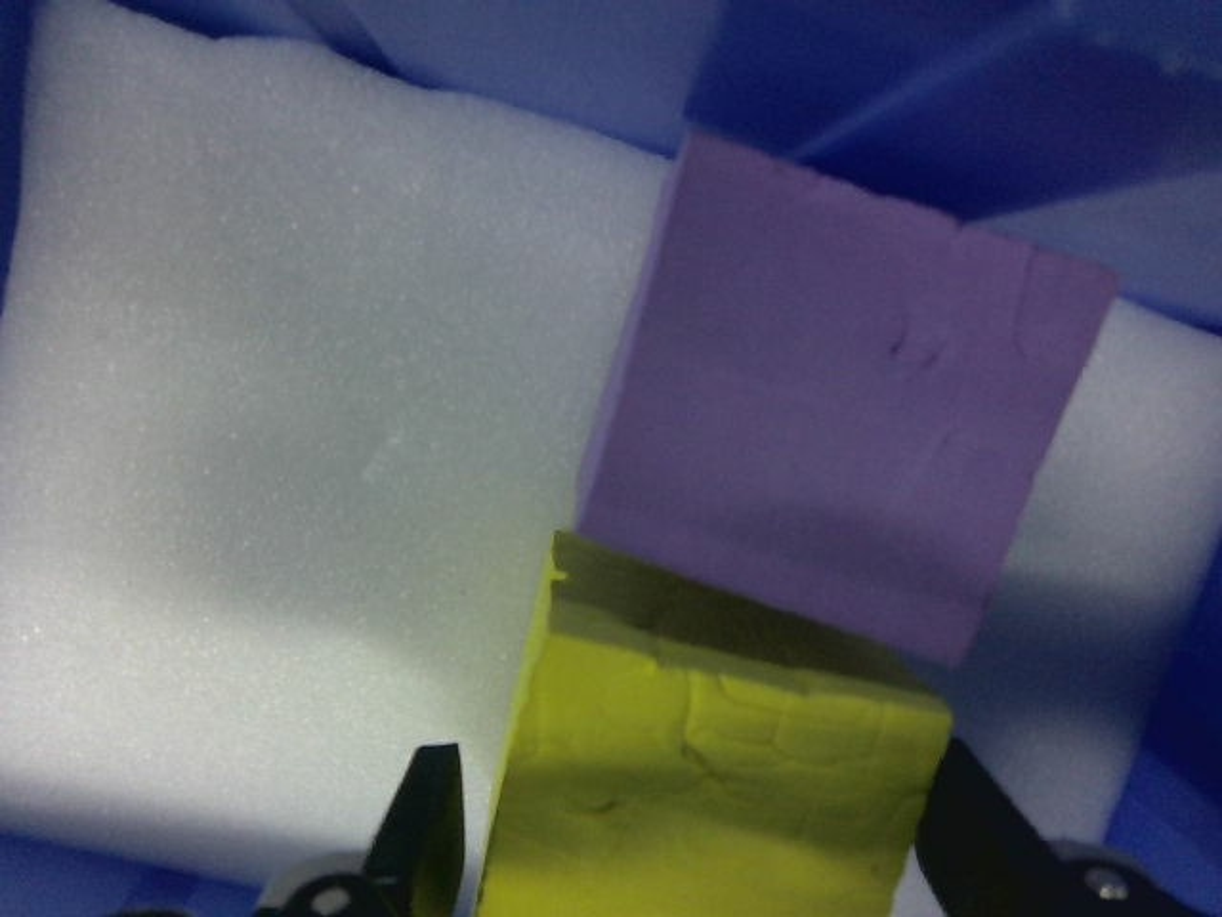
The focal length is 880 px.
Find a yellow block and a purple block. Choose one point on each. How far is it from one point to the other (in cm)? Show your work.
Yellow block: pixel (716, 805), depth ≈ 13.1 cm
Purple block: pixel (850, 402), depth ≈ 11.9 cm
Gap across the image ≈ 6.1 cm
Depth gap = 13.1 - 11.9 = 1.2 cm
Total distance = sqrt(gap across the image^2 + depth gap^2) = sqrt(6.1^2 + 1.2^2) = 6.2 cm
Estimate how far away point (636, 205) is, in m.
0.170
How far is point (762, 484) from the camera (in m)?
0.120
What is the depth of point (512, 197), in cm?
16.9
